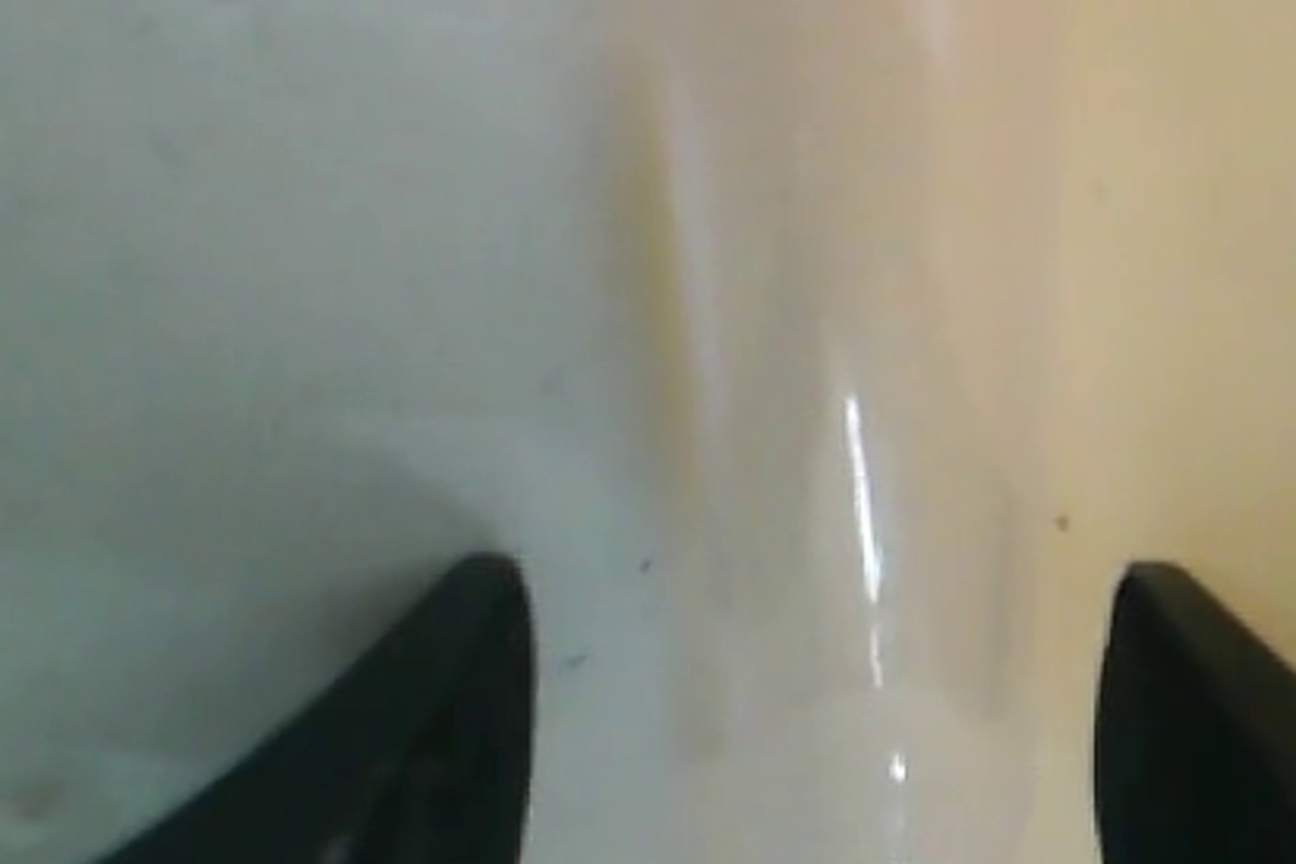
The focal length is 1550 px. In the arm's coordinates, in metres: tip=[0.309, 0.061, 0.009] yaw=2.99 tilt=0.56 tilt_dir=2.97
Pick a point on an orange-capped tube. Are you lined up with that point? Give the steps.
Orange-capped tube: at (843, 357)
Going straight down, the gripper lands at: (760, 604)
Error right in the picture ≈ 0.006 m
Error up in the picture ≈ 0.021 m
Picture right, in the arm's axes = (cos(yaw), sin(yaw)) = (cos(2.99), sin(2.99)) = (-0.989, 0.151)
Picture up, in the arm's axes = (-sin(yaw), cos(yaw)) = (-0.151, -0.989)
Move = error right * picture right + error up * picture up = 0.006 * (-0.989, 0.151) + 0.021 * (-0.151, -0.989) = (-0.009, -0.020) m
Goal = tip + move = (0.309, 0.061) + (-0.009, -0.020) = (0.300, 0.041) m
Distance to move = sqrt((-0.009)^2 + (-0.020)^2) = 0.022 m
Lined up (within 0.02 m)? 0.022 >= 0.02, so no
